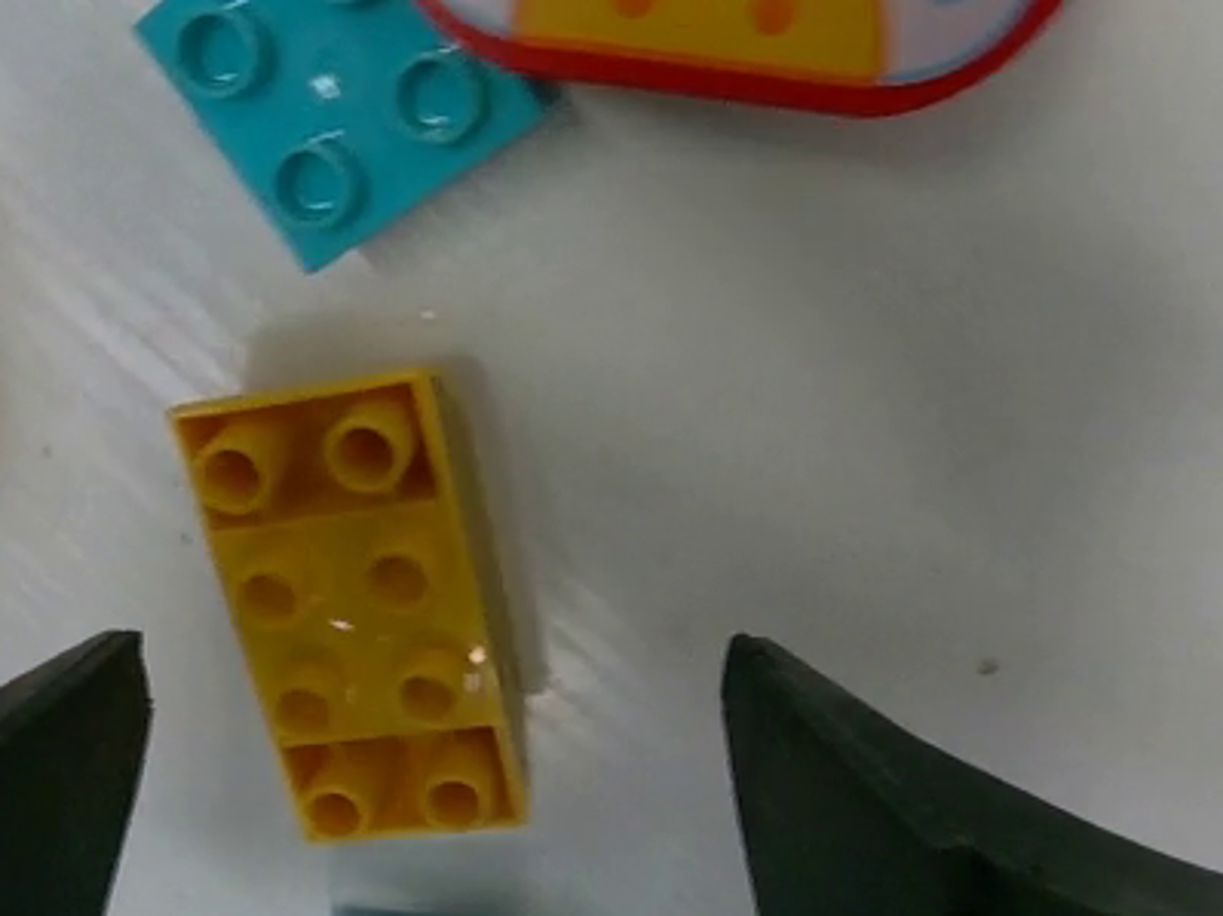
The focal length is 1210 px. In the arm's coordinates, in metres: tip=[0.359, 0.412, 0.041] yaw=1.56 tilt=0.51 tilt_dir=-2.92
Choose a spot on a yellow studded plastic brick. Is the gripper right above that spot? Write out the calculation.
Yellow studded plastic brick: at (332, 491)
Where the gripper would land: (430, 660)
Error right in the image ≈ -0.011 m
Error up in the image ≈ 0.021 m
Image right, in the arm's axes = (cos(yaw), sin(yaw)) = (cos(1.56), sin(1.56)) = (0.011, 1.000)
Image up, in the arm's axes = (-sin(yaw), cos(yaw)) = (-1.000, 0.011)
Move = error right · image right + error up · image up = -0.011 · (0.011, 1.000) + 0.021 · (-1.000, 0.011) = (-0.021, -0.011) m
Goal = tip + move = (0.359, 0.412) + (-0.021, -0.011) = (0.338, 0.401) m
Length of the move = √((-0.021)² + (-0.011)²) = 0.024 m
Lined up (within 0.02 m)? 0.024 ≥ 0.02, so no
